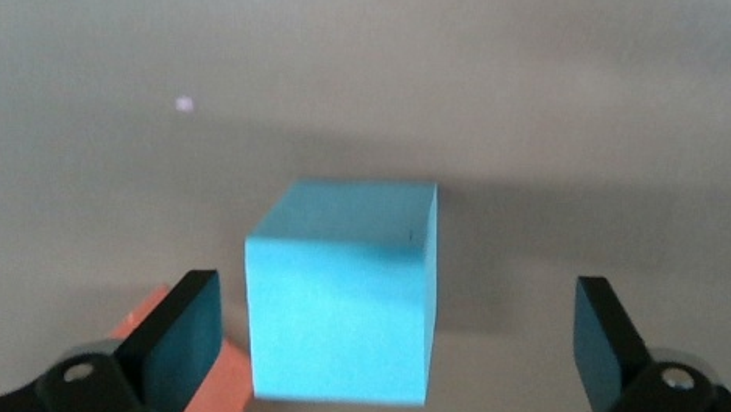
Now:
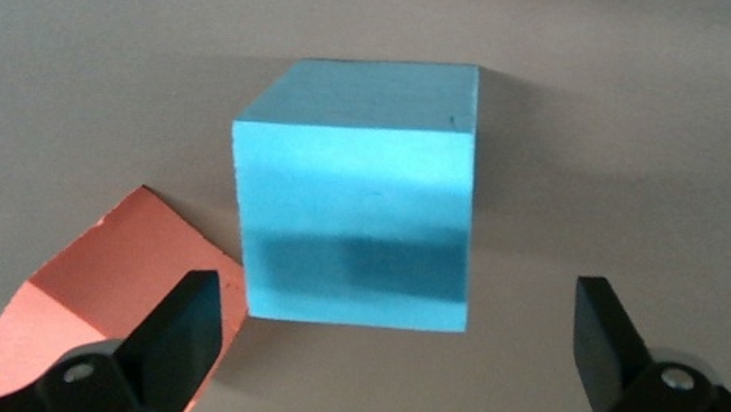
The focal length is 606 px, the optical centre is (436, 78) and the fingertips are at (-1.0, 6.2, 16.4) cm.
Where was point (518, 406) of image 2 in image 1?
out of view
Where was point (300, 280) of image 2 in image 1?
[293, 367]
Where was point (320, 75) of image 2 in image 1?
[311, 196]
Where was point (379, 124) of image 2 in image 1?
[354, 238]
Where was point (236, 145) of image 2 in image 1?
[247, 258]
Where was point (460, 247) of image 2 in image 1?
[419, 338]
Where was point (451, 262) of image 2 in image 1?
[412, 351]
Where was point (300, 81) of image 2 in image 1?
[295, 202]
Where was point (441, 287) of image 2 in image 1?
[405, 371]
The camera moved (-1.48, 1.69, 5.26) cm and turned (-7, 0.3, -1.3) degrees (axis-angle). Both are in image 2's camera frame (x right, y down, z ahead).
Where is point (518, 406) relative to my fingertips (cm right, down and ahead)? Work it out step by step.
Match in image 1: out of view, so can't triangulate
Depth by eye: about 24.3 cm
Right of the camera = (x - centre x) * depth / focal length = (518 - 436) * 24.3 / 606 = 3.3 cm
Down from the camera = (y - centre y) * depth / focal length = (406 - 78) * 24.3 / 606 = 13.2 cm
From the fingertips = (right, down, depth) - fingertips = (3.3, 13.2, 24.3) - (-1.0, 6.2, 16.4) = (4.3, 7.0, 7.9) cm
Between the fingers? no
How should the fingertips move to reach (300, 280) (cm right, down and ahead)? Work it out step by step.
Match in image 1: (293, 367)
Lens distortion: small
Without the rotation = (293, 367) rotated by (7, -0.3, 1.3) degrees = (291, 278)
Disparity in x = 291 - 300 = -9 px, too small to triangulate
Depth by eye: about 16.5 cm
Right of the camera = (x - centre x) * depth / focal length = (300 - 436) * 16.5 / 606 = -3.7 cm
Down from the camera = (y - centre y) * depth / focal length = (280 - 78) * 16.5 / 606 = 5.5 cm
From the fingertips = (right, down, depth) - fingertips = (-3.7, 5.5, 16.5) - (-1.0, 6.2, 16.4) = (-2.7, -0.7, 0.1) cm
Between the fingers? maybe
